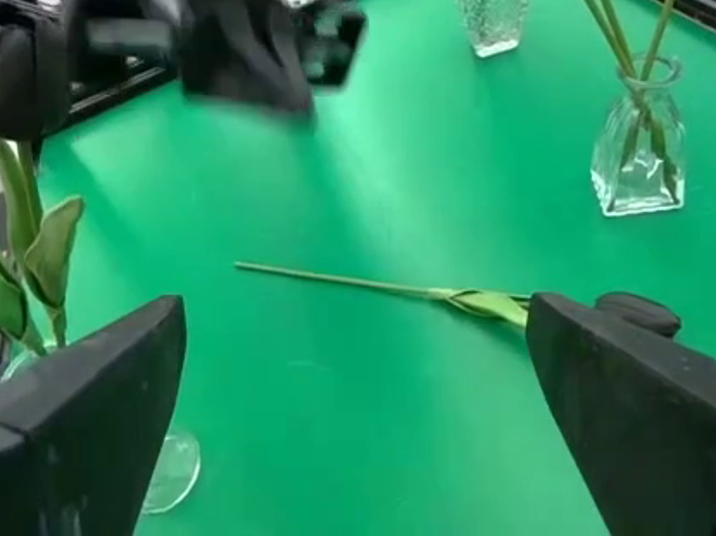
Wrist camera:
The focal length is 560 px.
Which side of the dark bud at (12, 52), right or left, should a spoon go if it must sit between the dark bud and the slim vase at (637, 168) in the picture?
right
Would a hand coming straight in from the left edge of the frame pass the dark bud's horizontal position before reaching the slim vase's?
yes
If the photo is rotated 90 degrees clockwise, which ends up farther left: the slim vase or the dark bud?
the slim vase
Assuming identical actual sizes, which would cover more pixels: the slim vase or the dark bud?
the dark bud
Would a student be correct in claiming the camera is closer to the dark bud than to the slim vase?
yes
